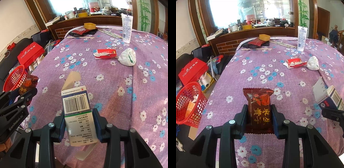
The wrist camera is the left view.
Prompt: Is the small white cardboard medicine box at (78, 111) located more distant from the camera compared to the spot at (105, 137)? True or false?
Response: True

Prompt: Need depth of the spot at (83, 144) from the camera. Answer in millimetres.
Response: Somewhere near 74 mm.

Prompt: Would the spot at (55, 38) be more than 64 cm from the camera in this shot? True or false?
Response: True

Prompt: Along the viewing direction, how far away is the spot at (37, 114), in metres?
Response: Estimated at 0.202 m.

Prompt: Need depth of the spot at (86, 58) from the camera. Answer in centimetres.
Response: 30.8 cm from the camera.

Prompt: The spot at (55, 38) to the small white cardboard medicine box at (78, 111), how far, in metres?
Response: ~1.445 m

